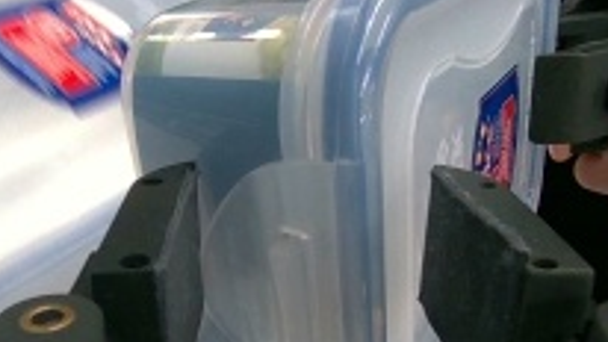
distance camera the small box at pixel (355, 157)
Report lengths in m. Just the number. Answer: 0.105
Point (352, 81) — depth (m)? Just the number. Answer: 0.102
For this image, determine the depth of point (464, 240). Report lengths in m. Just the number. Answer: 0.098
